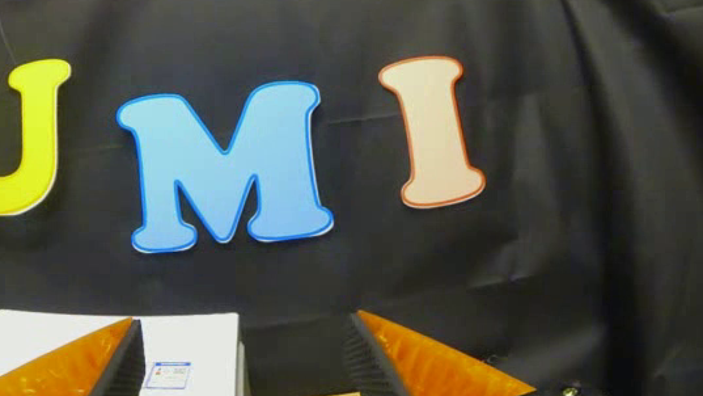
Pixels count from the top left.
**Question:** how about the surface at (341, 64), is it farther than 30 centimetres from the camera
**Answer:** yes

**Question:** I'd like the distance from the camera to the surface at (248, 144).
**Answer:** Maybe 66.8 centimetres.

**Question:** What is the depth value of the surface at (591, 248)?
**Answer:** I'd say 78.6 centimetres.

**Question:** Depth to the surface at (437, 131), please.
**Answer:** About 75.2 centimetres from the camera.

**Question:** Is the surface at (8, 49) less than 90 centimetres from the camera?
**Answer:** yes

